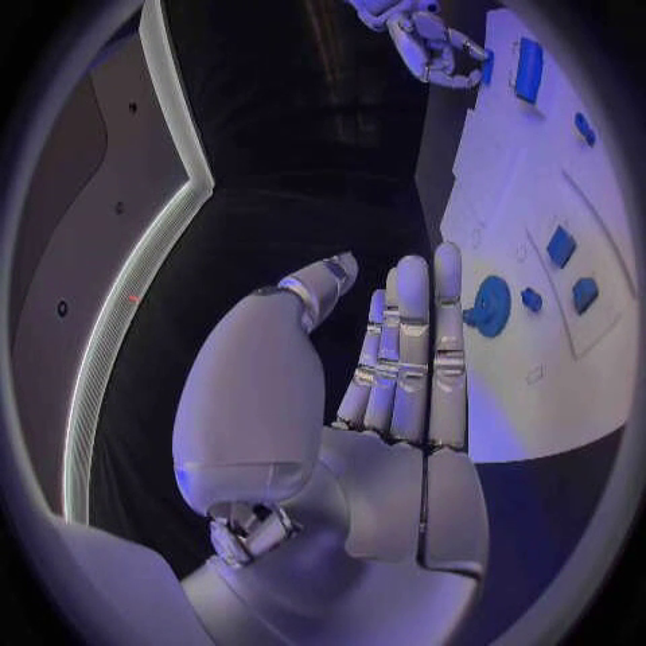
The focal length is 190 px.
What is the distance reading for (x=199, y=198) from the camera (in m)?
1.143

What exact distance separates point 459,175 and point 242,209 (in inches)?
45.38

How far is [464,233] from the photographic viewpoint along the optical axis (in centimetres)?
24.4

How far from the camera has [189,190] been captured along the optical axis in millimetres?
1058

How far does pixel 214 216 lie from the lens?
1063 millimetres

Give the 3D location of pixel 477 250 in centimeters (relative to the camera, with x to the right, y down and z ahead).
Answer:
(22.4, -8.5, 20.6)

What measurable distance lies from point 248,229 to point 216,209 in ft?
1.559

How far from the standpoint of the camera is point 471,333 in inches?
8.59

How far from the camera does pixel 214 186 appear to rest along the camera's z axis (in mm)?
1260

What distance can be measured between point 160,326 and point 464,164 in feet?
4.357

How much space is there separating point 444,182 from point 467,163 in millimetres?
142

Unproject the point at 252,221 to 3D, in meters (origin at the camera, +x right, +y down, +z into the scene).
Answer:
(-0.418, -0.466, 0.937)

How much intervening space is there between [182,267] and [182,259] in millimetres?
75

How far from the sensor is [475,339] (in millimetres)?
206

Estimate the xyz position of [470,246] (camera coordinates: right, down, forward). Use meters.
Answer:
(0.231, -0.097, 0.227)

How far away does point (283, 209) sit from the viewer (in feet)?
3.017

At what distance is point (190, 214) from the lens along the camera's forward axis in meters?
1.097

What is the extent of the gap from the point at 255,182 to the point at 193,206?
1.792 ft
